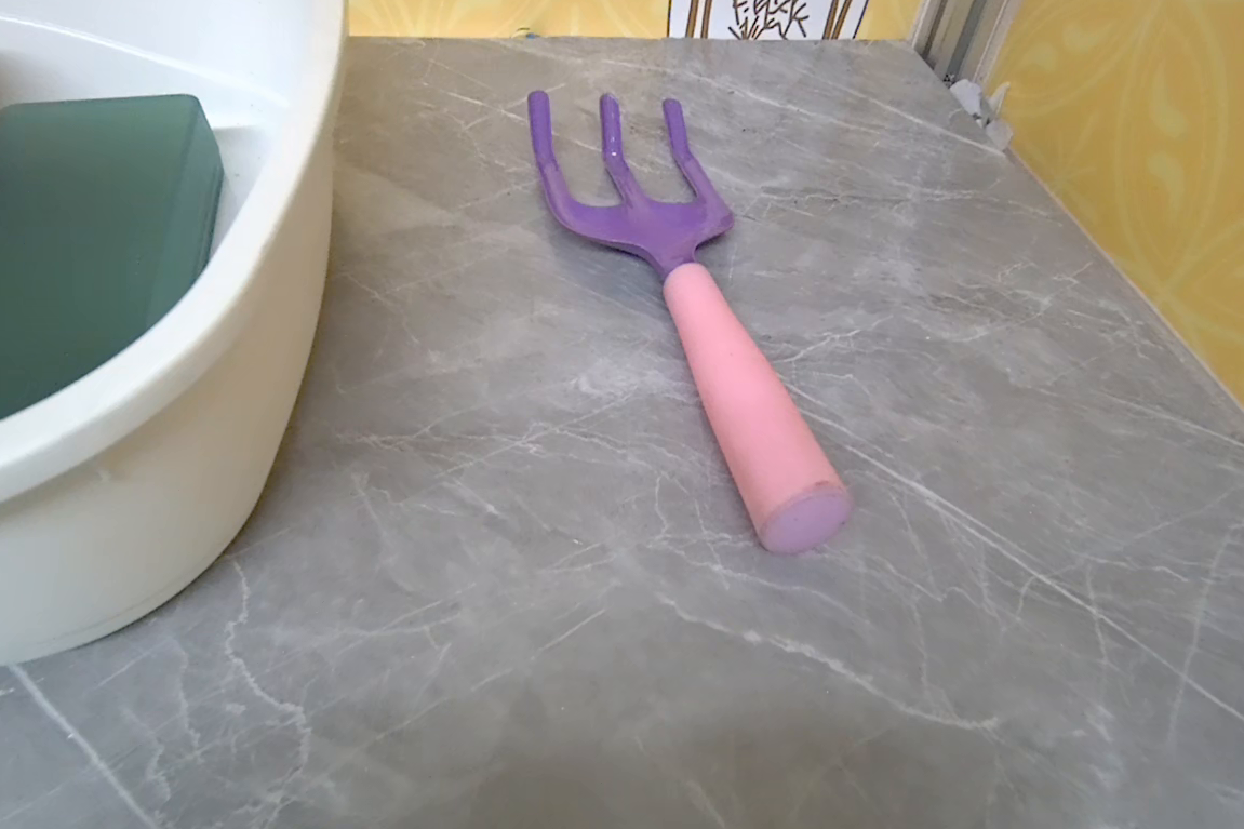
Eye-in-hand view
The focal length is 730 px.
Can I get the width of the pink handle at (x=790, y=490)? I'd say 2 centimetres.
